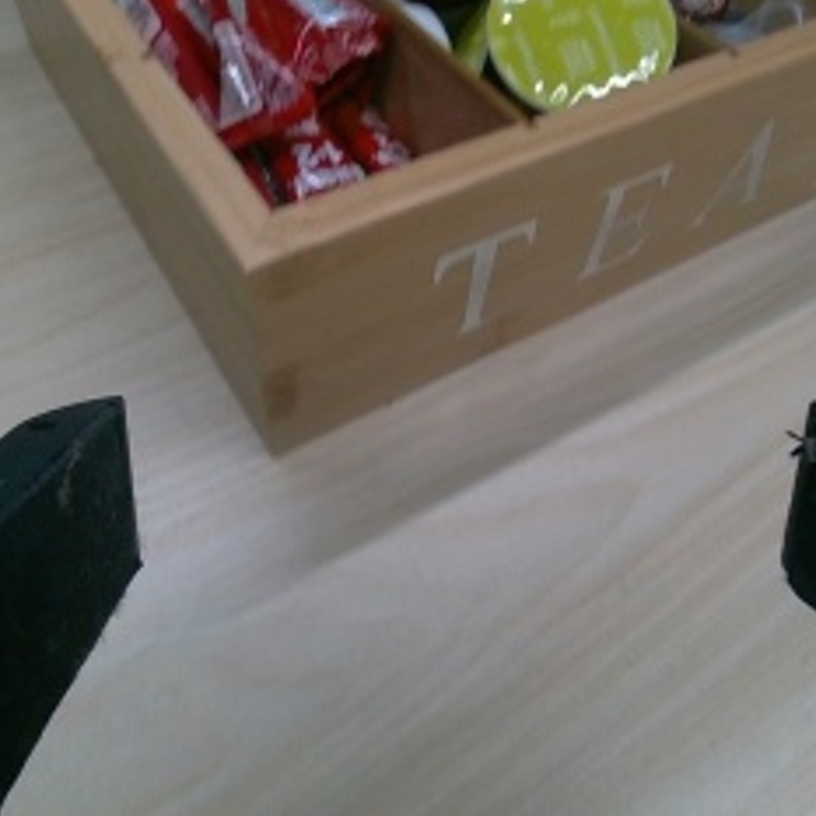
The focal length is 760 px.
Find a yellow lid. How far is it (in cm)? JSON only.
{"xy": [579, 33], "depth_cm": 20.9}
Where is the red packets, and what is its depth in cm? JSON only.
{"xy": [264, 54], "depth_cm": 18.2}
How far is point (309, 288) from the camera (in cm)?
16.6
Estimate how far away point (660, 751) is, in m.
0.174
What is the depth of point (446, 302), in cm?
19.9
